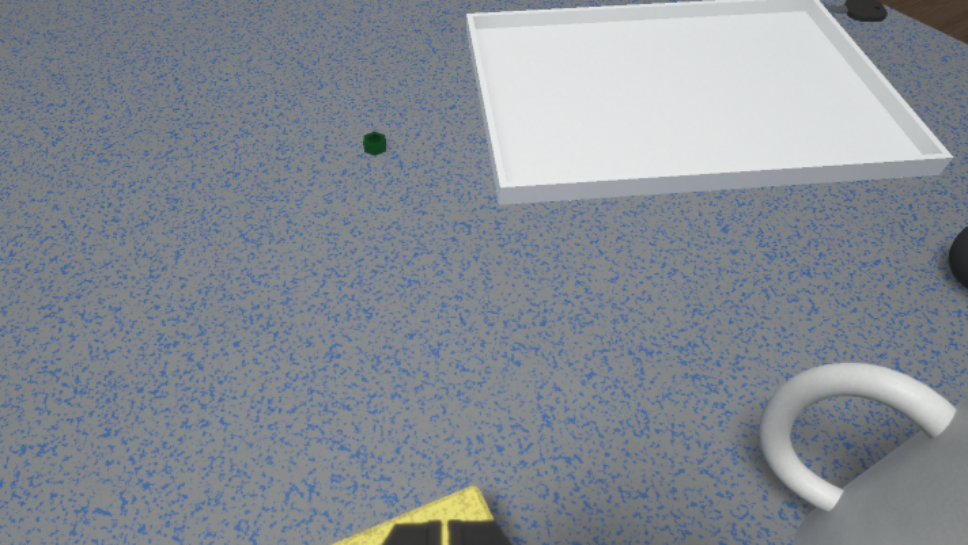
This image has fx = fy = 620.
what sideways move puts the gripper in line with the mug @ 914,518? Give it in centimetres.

Should be 12.7 centimetres right.

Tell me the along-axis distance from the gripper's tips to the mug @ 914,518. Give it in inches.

That'd be 2.1 inches.

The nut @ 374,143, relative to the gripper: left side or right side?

Should be left.

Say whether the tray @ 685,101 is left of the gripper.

no

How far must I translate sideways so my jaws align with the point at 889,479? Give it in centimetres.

My estimate is 13.2 centimetres right.

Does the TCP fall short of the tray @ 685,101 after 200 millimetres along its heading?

yes

